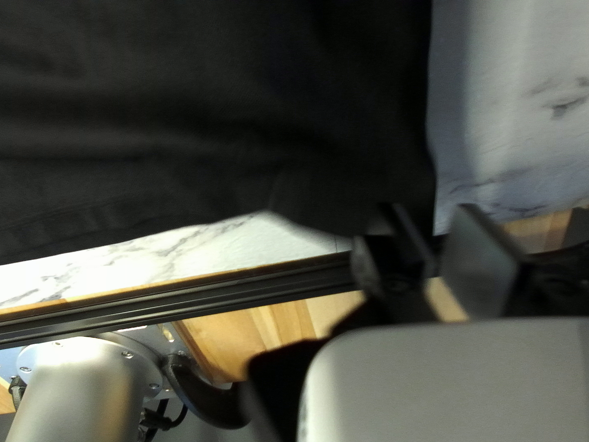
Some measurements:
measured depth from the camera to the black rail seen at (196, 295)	307 millimeters
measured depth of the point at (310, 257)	295 millimeters
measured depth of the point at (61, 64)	187 millimeters
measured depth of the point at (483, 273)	136 millimeters
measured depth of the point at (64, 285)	294 millimeters
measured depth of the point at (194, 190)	237 millimeters
